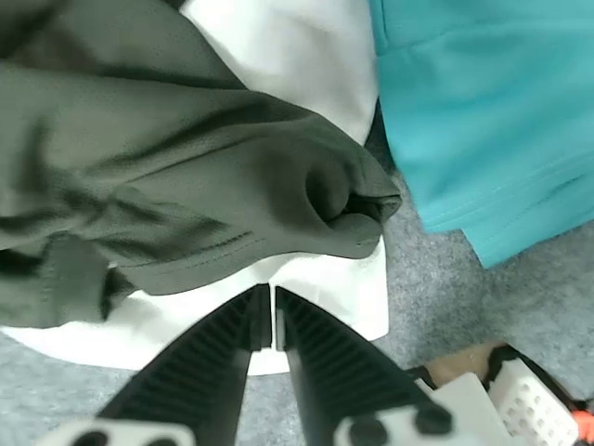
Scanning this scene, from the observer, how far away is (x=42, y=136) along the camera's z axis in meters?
0.132

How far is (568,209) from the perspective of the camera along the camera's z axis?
202 mm

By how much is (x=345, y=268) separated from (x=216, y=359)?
0.366 ft

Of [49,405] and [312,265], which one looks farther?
[49,405]

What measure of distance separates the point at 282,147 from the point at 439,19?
8.5 cm

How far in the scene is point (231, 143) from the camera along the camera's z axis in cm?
14.6

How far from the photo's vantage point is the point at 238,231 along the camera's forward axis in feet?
0.589

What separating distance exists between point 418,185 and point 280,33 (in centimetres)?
8.5

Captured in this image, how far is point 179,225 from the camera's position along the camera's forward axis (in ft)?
0.568

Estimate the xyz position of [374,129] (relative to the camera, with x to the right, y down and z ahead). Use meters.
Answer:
(0.036, -0.043, 0.192)

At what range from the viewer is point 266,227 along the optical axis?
0.502ft

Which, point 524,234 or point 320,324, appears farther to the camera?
point 524,234

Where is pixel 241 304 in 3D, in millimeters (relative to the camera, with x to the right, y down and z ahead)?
(-15, 23, 120)

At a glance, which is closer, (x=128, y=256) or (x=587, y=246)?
(x=128, y=256)

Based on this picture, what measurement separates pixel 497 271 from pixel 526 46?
109 mm

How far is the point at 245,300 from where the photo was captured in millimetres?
122

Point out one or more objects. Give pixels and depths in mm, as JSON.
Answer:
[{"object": "olive shirt", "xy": [167, 187], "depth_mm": 154}]

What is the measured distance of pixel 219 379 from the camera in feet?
0.298
